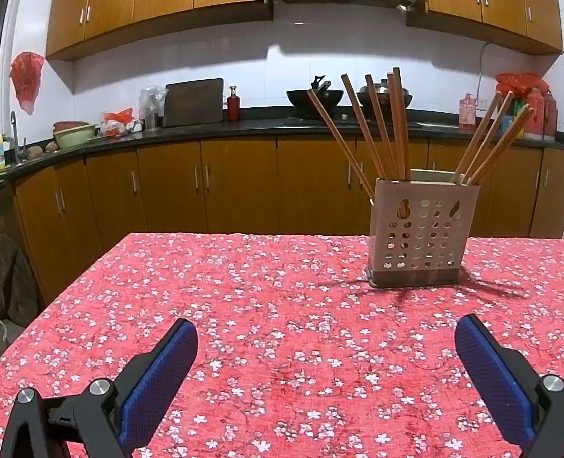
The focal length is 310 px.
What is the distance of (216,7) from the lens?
1406mm

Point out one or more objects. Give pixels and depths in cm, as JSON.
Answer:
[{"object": "holder", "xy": [421, 233], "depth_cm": 35.6}, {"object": "chopsticks", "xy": [399, 124], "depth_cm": 28.6}, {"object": "table", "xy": [75, 305], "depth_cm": 35.1}]

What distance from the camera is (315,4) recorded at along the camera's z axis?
1644mm

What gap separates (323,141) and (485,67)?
1473 mm

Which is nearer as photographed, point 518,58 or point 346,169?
point 346,169

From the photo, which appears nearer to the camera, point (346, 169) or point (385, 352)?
point (385, 352)

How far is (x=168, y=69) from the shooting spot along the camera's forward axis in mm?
1858

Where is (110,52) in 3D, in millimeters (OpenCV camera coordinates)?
(-1358, -1312, 1817)

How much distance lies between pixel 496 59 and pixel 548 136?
27.52 inches

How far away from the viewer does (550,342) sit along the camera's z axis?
0.769ft

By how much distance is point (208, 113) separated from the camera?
1900 millimetres

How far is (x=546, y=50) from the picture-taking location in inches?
51.73

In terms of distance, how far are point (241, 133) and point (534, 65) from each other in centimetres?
228.4

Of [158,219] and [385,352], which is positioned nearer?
[385,352]

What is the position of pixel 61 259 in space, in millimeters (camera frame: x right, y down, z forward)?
(-1171, 155, 1322)

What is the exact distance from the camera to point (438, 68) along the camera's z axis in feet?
5.63

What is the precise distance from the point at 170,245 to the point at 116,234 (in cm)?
139.6

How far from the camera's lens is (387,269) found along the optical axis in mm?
379
